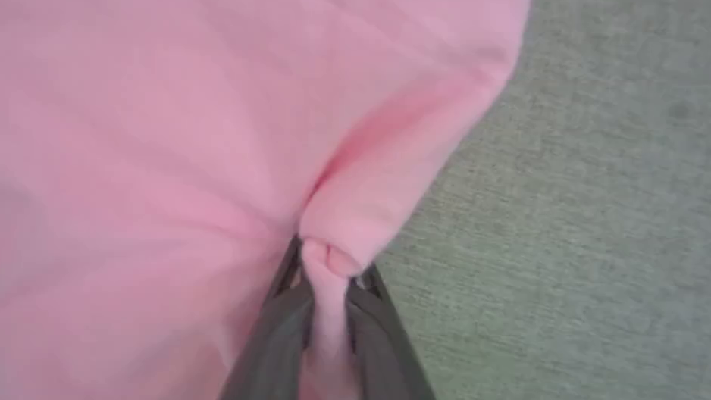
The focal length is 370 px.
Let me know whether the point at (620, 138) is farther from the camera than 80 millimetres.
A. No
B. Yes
B
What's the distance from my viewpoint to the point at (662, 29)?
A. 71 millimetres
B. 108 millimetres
B
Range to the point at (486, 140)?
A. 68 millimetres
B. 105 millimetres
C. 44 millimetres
B
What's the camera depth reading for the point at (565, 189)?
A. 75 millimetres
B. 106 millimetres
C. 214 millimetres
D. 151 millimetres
B
